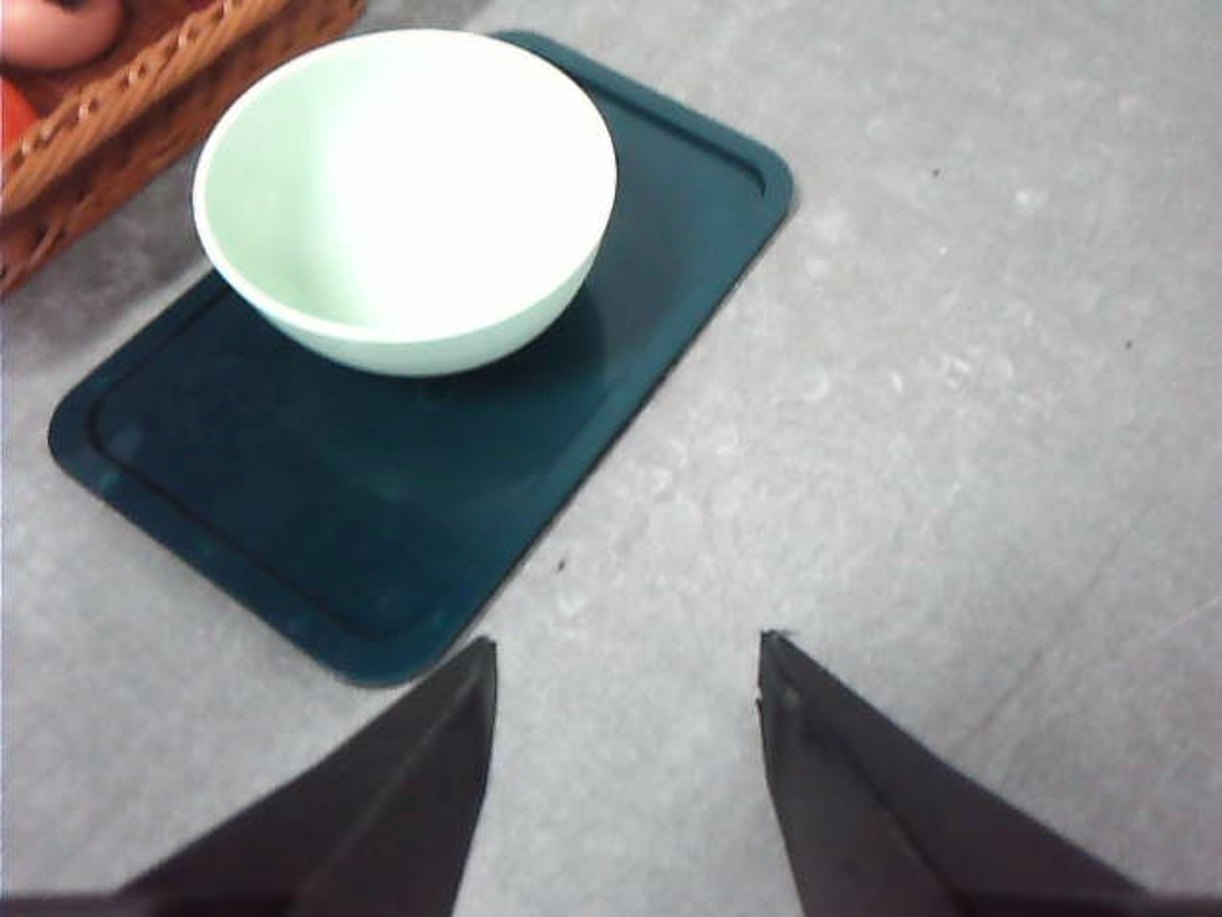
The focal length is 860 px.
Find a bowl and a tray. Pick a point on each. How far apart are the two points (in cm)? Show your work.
Bowl: pixel (405, 191), depth ~ 33.2 cm
Tray: pixel (363, 507), depth ~ 29.2 cm
Gap in the image plane ~ 11.8 cm
Depth gap = 33.2 - 29.2 = 4.0 cm
Distance = sqrt(gap in the image plane**2 + depth gap**2) = sqrt(11.8**2 + 4.0**2) = 12.5 cm
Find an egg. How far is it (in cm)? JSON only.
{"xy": [48, 33], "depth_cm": 33.2}
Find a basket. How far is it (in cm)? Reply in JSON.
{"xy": [134, 109], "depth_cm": 28.9}
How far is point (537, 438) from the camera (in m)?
0.306
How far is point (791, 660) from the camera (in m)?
0.115
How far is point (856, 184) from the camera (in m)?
0.372
